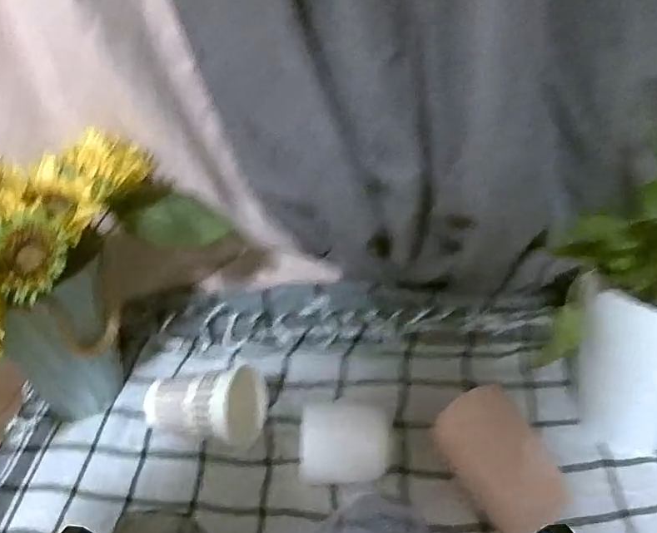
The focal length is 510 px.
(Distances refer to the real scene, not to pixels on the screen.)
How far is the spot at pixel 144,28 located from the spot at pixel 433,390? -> 47.9 cm
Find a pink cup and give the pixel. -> 499,464
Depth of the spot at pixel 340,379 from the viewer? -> 50.5 cm
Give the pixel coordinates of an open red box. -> No open red box in view, so I can't say.
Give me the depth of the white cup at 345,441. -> 37.1 cm
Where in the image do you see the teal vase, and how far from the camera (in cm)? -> 68,342, 43.5 cm
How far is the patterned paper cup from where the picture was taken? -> 42.2 cm
